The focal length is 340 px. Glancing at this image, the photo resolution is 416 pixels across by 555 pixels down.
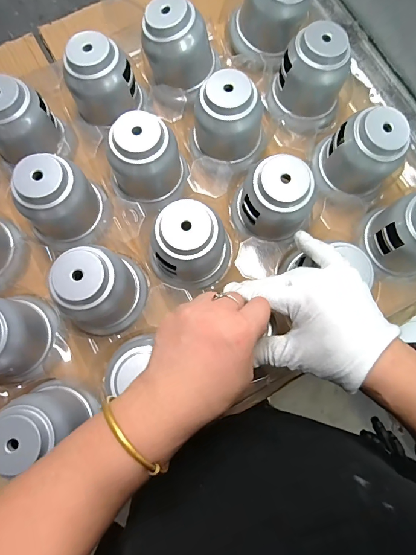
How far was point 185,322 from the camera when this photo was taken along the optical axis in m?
0.224

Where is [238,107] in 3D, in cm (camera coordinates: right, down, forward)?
(3.2, -17.2, 35.6)

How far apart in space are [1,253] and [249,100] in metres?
0.311

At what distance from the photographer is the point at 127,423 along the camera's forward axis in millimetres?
203

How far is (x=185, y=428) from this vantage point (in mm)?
207

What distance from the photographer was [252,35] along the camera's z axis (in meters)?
0.442

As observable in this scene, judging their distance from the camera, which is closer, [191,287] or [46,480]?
[46,480]

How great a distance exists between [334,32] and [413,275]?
275 millimetres

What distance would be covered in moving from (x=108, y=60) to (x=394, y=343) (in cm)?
39.4

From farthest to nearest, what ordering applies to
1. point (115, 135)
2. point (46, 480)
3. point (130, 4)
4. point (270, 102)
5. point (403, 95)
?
point (403, 95) > point (130, 4) > point (270, 102) > point (115, 135) > point (46, 480)

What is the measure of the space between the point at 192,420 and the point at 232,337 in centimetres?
5.7

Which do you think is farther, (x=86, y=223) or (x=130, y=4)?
(x=130, y=4)

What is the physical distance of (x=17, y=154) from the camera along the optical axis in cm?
40.8

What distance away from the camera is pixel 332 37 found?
1.204 ft

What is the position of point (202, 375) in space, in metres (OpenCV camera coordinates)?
(-0.003, 0.063, 0.212)

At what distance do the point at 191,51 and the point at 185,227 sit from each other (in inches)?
9.00

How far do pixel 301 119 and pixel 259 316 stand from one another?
0.914 feet

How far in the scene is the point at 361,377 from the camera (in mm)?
235

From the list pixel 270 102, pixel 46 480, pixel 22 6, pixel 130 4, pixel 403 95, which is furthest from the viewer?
pixel 22 6

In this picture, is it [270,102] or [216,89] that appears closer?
[216,89]

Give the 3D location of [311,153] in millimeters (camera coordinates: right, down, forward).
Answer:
(121, -144, 405)

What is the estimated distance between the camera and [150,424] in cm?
20.3

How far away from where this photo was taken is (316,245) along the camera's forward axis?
30.1 centimetres
